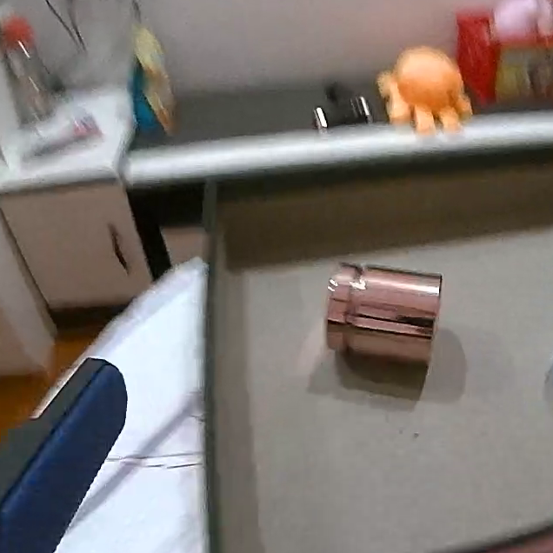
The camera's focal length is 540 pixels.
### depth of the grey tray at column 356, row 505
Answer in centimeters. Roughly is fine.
It's 21 cm away.

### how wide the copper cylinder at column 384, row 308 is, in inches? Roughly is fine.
It measures about 2 in.

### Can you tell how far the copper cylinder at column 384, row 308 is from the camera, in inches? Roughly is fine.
It's 9 in away.

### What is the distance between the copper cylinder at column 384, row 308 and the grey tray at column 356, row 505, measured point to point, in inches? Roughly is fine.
Somewhere around 4 in.

